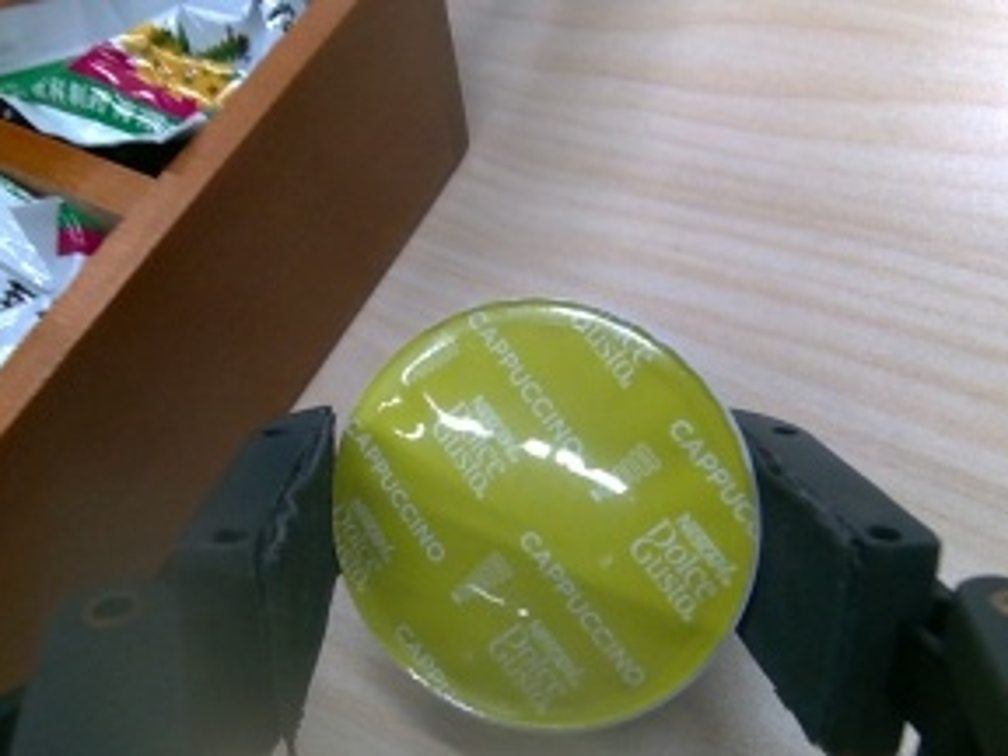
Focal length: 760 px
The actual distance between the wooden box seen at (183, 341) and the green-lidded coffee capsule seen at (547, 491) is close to 6 cm.
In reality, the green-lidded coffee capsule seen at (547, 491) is 5 cm wide.
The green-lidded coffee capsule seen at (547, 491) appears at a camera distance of 8 cm.
